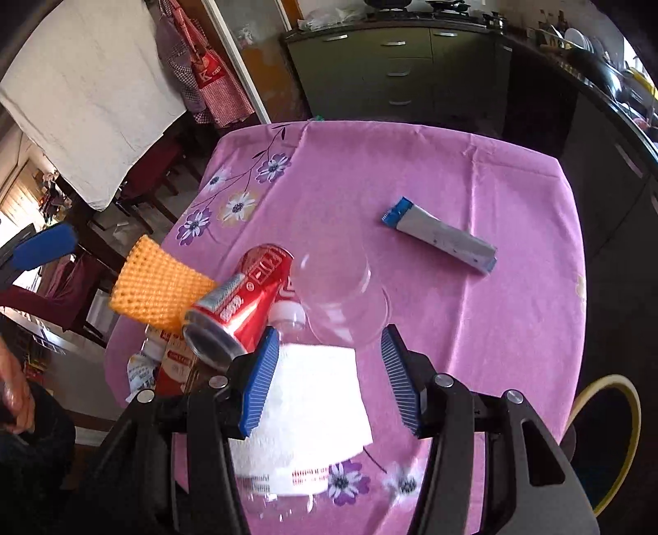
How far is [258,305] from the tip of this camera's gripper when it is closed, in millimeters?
67

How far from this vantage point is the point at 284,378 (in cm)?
15.9

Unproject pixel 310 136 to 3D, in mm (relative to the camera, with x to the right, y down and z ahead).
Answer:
(-26, -221, 373)

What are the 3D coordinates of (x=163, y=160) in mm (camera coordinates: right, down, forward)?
(-1069, -727, 1296)

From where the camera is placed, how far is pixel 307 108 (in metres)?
1.57

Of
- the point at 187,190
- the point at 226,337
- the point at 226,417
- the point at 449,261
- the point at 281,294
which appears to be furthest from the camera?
the point at 187,190

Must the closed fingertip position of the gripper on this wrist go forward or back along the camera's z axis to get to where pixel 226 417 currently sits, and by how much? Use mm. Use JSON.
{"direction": "back", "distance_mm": 65}

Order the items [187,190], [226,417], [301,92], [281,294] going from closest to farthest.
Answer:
[226,417], [281,294], [301,92], [187,190]

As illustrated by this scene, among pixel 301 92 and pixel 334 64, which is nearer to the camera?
pixel 334 64

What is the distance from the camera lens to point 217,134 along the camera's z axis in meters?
1.85

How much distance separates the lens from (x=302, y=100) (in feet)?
4.87

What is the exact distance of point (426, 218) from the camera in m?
0.24

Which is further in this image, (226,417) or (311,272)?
(311,272)

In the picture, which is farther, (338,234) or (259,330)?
(338,234)

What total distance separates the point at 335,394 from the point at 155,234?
81.27 inches

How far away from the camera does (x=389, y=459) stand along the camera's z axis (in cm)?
16.0

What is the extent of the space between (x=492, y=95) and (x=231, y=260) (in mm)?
1775

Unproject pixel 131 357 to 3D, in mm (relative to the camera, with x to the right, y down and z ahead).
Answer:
(-233, 103, 224)

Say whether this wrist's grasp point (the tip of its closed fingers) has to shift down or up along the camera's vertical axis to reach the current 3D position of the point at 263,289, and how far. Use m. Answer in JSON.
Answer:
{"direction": "up", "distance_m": 0.023}

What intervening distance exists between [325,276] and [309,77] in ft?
5.48

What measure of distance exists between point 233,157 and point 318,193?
9.29 inches

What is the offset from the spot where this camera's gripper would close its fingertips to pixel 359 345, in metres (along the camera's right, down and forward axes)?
(0.028, 0.029, 0.086)

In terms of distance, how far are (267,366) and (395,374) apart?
0.175 feet

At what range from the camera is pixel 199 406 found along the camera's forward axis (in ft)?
0.20

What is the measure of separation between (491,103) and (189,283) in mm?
1872

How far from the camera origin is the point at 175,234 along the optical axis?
371 mm

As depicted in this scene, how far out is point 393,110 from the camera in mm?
1423
